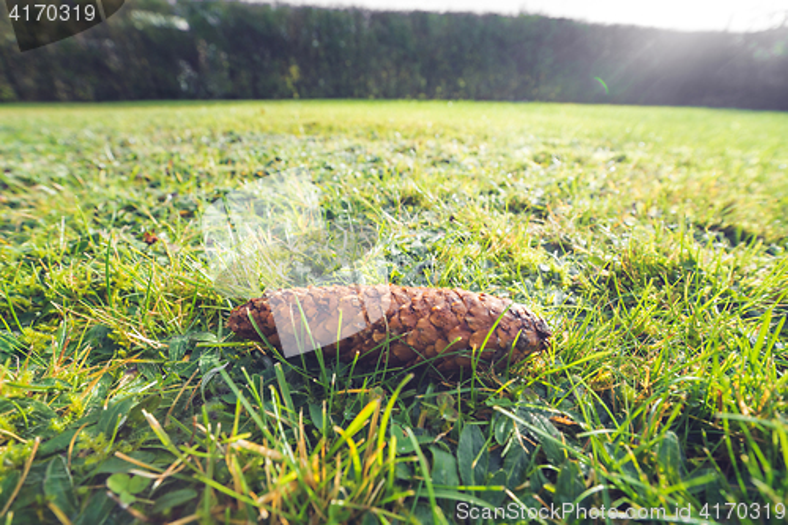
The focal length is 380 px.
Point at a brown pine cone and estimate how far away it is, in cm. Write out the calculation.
Location: (394, 325)
Edge pixels: (230, 316), (549, 335)
Span in the image = sqrt((549 - 230)^2 + (335 - 316)^2) = 320 px
Physical span: about 12.7 cm
Distance = focal length * physical span / span in the image = 380 * 12.7 / 320 = 15.1 cm
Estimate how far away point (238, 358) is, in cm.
16.8
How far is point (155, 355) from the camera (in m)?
0.173
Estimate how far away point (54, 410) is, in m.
0.147
